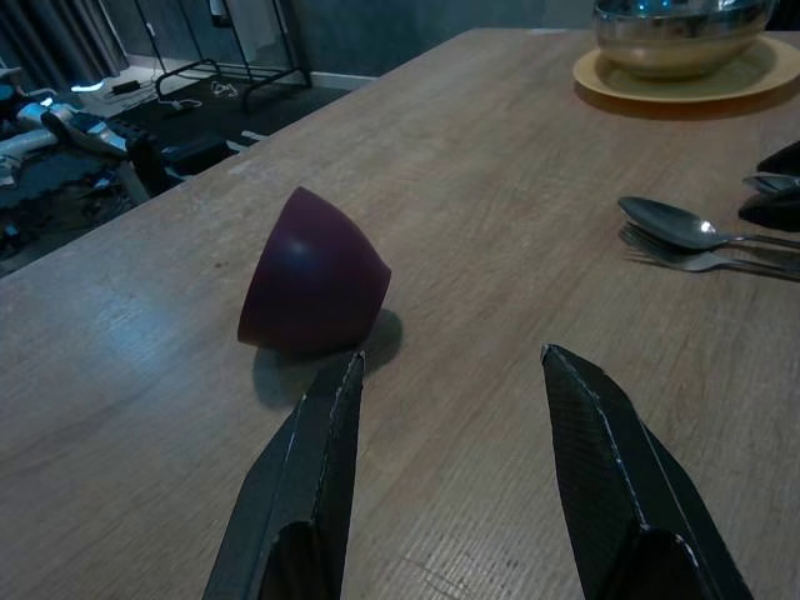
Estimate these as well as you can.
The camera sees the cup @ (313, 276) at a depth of 23 centimeters.
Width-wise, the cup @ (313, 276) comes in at 6 centimeters.
